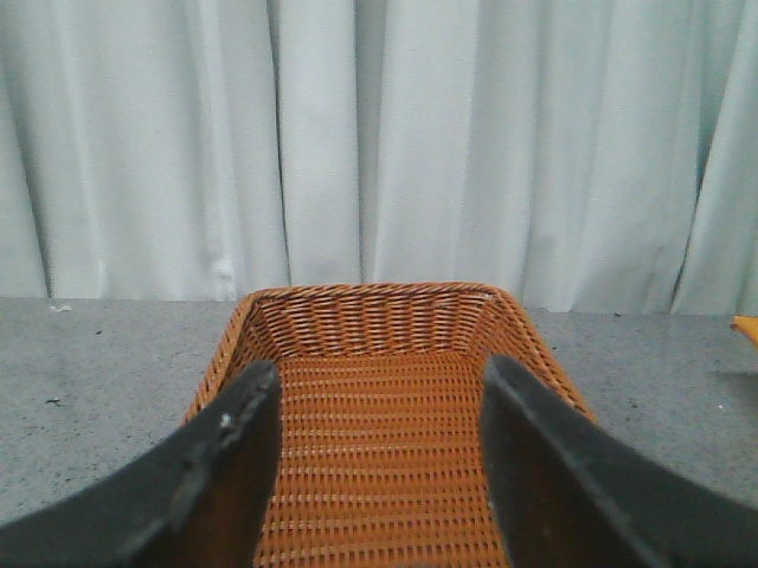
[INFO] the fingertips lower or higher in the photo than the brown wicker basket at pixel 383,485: higher
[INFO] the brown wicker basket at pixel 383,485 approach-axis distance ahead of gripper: 19.9 cm
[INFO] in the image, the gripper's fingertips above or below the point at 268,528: above
